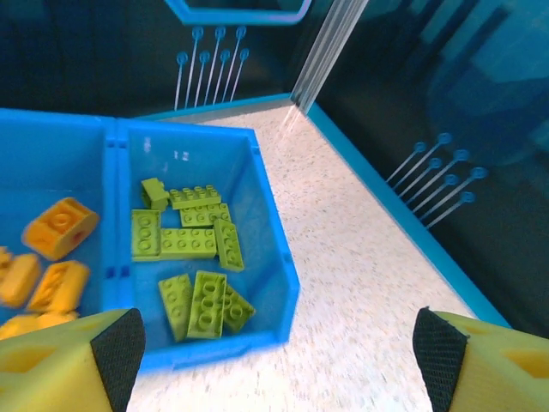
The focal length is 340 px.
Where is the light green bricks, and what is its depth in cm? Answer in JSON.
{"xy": [193, 249], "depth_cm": 38.6}
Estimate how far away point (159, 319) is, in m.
0.35
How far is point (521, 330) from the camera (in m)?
0.52
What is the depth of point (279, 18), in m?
0.53
